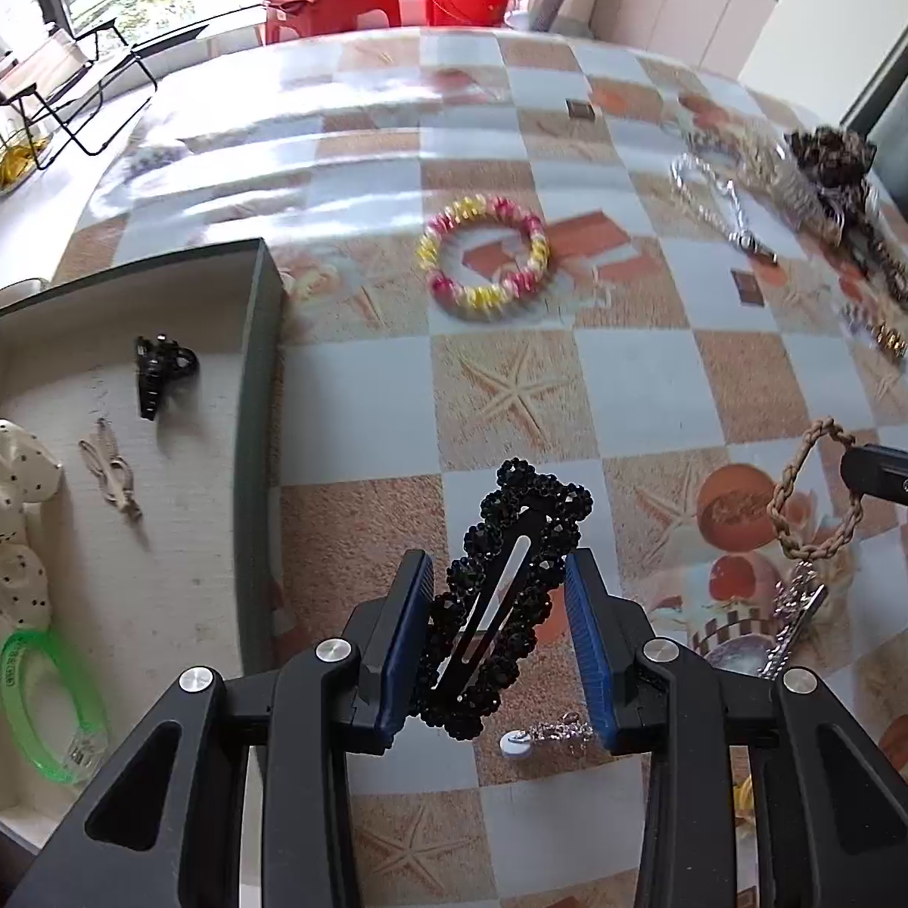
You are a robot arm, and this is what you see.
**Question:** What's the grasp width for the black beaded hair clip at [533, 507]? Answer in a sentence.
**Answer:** My estimate is 2.6 cm.

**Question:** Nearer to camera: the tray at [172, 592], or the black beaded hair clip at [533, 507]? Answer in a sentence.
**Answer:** The nearer one is the black beaded hair clip.

